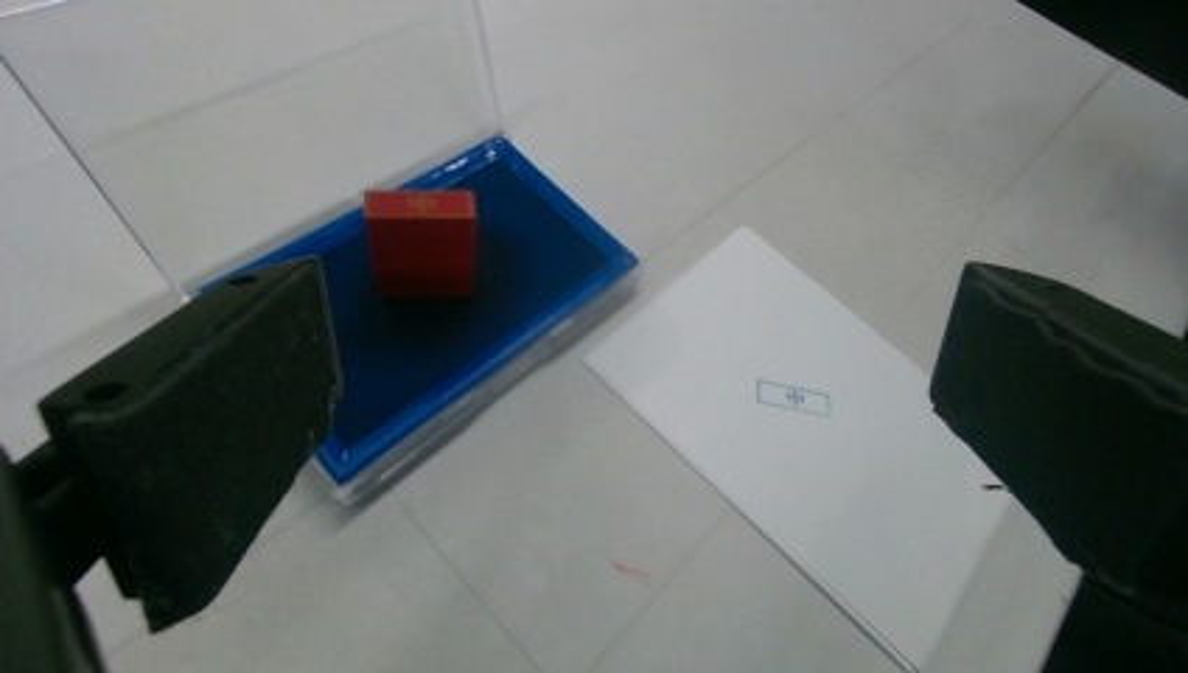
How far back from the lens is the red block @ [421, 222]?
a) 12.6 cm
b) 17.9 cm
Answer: b
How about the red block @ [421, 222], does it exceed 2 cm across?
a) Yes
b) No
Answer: a
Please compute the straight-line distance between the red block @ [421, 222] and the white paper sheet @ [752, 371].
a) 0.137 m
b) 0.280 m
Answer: a
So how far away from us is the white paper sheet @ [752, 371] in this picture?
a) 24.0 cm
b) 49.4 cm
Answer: a
